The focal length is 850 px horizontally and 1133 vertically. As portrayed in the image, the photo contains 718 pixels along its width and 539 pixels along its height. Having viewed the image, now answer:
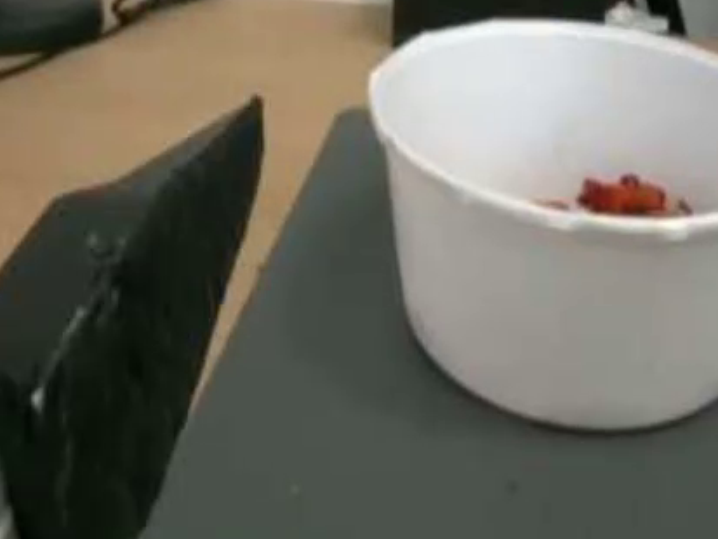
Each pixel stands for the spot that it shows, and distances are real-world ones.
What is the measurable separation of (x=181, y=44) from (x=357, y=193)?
30.4cm

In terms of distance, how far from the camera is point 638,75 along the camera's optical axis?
0.501 meters

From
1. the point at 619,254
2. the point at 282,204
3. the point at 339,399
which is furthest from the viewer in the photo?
the point at 282,204

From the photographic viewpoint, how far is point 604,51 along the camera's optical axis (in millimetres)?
509

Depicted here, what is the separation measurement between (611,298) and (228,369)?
190 mm

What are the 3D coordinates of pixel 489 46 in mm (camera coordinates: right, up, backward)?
(80, 103, -506)

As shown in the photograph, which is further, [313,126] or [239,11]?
[239,11]

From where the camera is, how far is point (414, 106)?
0.470 m

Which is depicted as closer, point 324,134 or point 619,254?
point 619,254

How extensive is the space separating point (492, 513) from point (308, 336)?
13.7 cm

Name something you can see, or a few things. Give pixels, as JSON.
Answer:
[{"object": "bowl", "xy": [593, 212]}]

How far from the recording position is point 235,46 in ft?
2.605

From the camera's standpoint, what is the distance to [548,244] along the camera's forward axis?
1.102ft

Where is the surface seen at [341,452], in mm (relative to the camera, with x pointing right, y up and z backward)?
(-6, -59, -383)

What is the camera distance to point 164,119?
2.192 feet

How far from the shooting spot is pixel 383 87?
1.445 ft

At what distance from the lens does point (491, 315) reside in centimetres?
37.1

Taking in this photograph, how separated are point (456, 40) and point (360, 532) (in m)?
0.238
